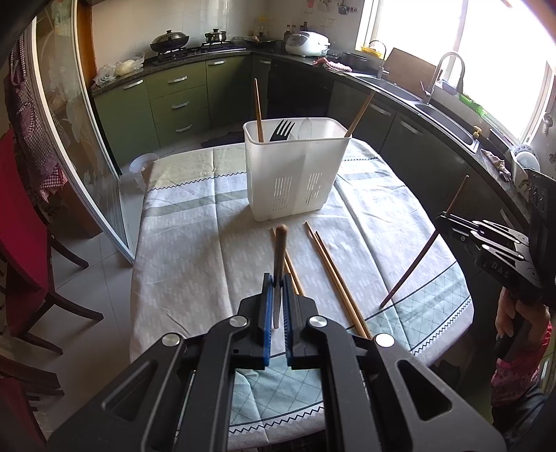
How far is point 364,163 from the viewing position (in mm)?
509

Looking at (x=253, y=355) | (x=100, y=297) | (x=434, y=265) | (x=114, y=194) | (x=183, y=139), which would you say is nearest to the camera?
(x=253, y=355)

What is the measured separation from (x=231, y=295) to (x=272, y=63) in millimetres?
1591

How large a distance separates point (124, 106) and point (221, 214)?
148.5 centimetres

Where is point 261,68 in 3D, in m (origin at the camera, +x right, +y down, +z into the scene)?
(-0.117, -1.255, 1.340)

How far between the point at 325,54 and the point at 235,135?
1.07 meters

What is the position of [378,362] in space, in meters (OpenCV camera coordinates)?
(0.036, 0.047, 0.058)

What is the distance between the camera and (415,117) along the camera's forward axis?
0.70 metres

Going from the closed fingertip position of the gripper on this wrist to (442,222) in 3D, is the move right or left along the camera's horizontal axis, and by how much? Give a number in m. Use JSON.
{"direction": "right", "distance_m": 0.178}

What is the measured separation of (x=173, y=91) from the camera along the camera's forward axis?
1237mm

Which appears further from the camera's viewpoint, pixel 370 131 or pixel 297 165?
pixel 370 131

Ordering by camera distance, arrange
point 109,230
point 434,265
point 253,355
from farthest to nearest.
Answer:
point 109,230, point 434,265, point 253,355

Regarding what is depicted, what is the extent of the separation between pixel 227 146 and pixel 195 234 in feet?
0.87

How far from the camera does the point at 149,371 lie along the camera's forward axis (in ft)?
0.17

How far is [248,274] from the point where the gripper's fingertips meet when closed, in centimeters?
18.7

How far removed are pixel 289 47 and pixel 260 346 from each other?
177.6 cm

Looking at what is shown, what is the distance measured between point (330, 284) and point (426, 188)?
2.815 feet

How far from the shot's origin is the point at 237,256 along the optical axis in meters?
0.33

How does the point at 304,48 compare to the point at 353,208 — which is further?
the point at 304,48

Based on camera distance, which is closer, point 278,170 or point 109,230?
point 278,170

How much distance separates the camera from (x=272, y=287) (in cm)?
11.9

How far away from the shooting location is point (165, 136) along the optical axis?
149.2 cm

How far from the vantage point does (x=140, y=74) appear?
3.165ft

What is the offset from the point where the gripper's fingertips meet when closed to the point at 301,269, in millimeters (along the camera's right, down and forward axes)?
(39, 29, 192)

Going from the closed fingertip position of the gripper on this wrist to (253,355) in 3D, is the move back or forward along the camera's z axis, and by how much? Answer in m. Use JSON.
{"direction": "back", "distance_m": 0.063}

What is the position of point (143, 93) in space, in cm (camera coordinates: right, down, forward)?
(-95.9, -96.7, 109.2)

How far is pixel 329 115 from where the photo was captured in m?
1.12
